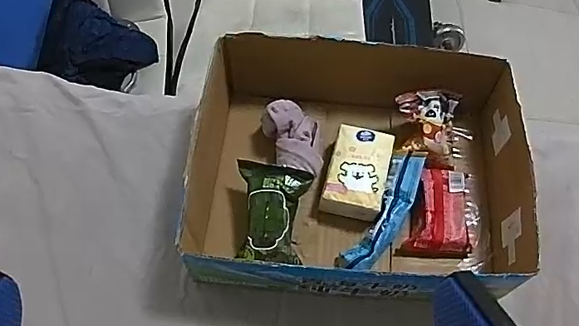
Would shoving the open cardboard box at pixel x=519, y=160 rightward bring it closer to the middle of the picture?
Options: yes | no
-> no
If the image were rotated 180 degrees, which side would the blue pack at pixel x=378, y=230 be on, right or left?
Options: left | right
-> left
Scanning the photo from its right edge to its left, does the centre come after or before the red pack at pixel x=440, y=222?
Options: before | after
-> after
Where, right or left, would the blue pack at pixel x=378, y=230 be in a top-bottom flipped copy of the picture?
Options: right | left
-> right
Gust hitting the open cardboard box at pixel x=519, y=160 on its outward-facing side: would it move left or right in the photo?
Options: right | left
-> left
Of two statements, 'the cartoon snack bag at pixel x=428, y=118 is left of the centre' and 'the cartoon snack bag at pixel x=428, y=118 is right of the centre', which is false, the second or the first?
Options: the first | the second
-> the first
